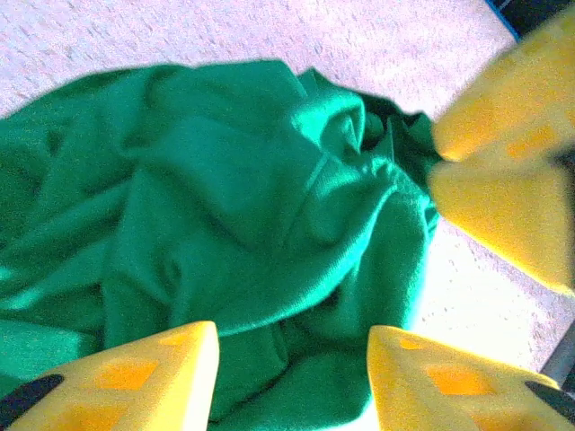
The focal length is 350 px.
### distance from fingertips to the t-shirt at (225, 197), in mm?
About 57 mm.

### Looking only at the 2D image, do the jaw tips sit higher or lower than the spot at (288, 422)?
Higher.

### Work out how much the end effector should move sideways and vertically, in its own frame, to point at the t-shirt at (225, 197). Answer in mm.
Left 24 mm / up 21 mm.

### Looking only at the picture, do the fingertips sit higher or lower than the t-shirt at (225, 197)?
Lower.

